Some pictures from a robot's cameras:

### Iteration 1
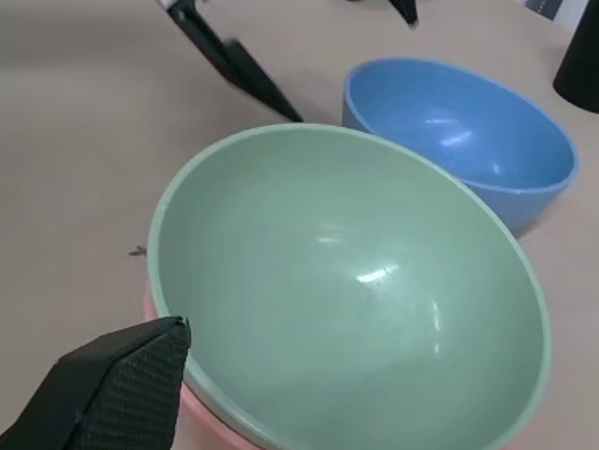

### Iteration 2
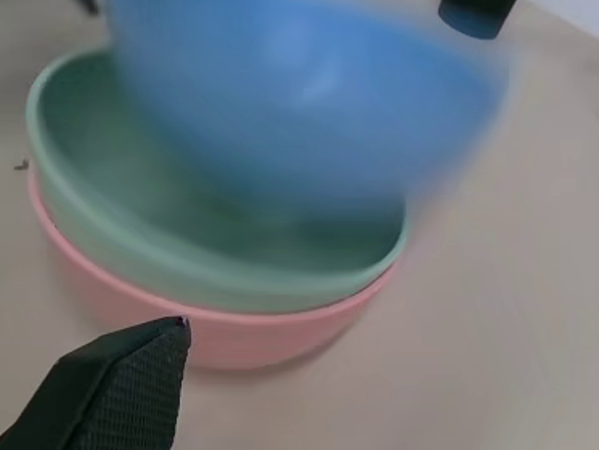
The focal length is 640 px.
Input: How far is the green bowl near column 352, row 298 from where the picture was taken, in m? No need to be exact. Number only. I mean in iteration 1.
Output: 0.26
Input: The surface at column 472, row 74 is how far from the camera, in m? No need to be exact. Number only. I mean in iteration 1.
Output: 0.39
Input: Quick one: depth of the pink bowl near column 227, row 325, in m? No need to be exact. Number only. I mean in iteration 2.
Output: 0.19
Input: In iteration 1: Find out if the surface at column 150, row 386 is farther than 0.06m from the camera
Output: yes
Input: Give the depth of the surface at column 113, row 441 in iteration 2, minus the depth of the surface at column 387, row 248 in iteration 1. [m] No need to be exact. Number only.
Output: -0.20
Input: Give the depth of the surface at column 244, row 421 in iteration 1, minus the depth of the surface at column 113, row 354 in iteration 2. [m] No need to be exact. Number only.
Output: 0.07
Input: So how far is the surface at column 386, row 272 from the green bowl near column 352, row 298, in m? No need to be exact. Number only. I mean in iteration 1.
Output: 0.02
